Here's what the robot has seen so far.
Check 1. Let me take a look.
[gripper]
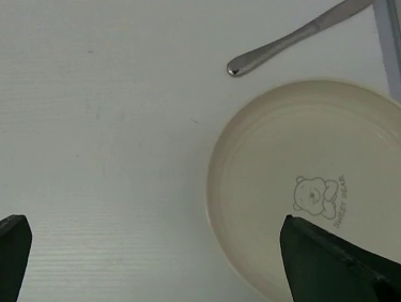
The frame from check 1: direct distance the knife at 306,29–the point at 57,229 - 294 millimetres
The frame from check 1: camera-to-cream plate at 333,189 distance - 372 millimetres
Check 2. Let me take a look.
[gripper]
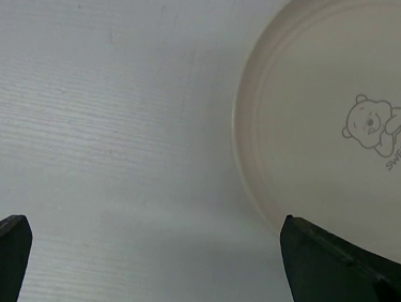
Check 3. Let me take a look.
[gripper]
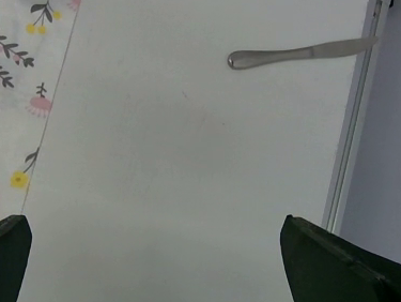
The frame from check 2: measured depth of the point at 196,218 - 277 millimetres
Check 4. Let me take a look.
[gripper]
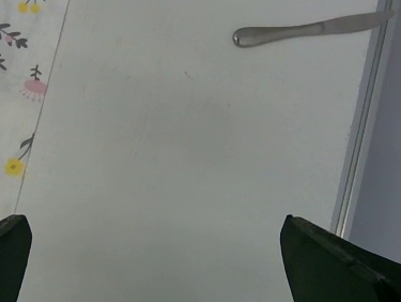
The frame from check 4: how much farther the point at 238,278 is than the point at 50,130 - 57 millimetres
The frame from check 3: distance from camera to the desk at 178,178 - 384 millimetres
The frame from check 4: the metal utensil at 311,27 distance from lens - 425 millimetres
